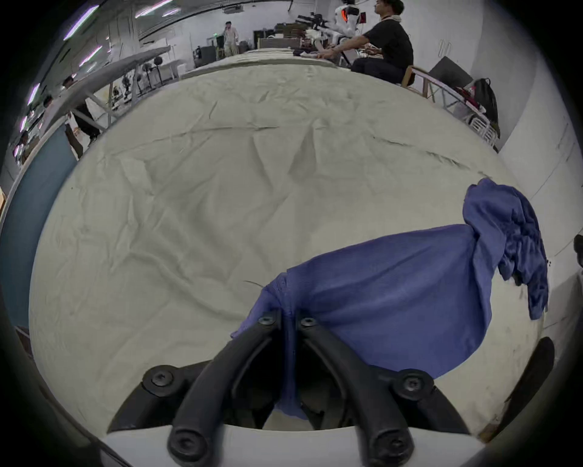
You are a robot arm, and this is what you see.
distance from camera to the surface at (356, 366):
6.8cm
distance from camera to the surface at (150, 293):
9.5cm
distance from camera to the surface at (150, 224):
12.1cm
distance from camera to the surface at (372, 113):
25.3cm
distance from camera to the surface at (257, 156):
16.3cm
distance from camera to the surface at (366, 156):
17.6cm
